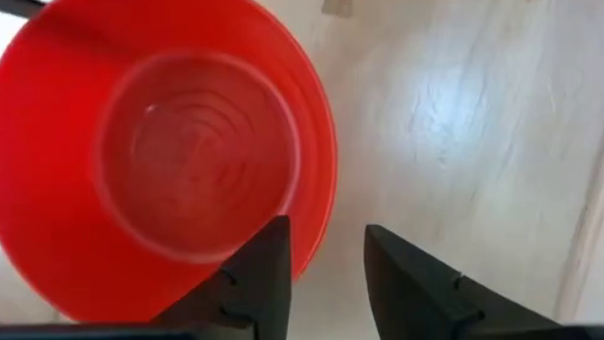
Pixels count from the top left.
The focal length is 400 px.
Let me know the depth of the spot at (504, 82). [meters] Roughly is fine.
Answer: Looks like 0.16 meters.
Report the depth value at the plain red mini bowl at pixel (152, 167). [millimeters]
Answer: The depth is 162 millimeters.
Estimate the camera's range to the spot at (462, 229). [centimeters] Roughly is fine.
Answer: It's about 17 centimeters away.
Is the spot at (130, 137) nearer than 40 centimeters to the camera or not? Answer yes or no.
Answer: Yes
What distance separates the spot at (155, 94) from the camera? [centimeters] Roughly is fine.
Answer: It's 16 centimeters away.
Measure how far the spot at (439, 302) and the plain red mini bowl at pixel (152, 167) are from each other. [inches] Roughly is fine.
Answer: About 5 inches apart.
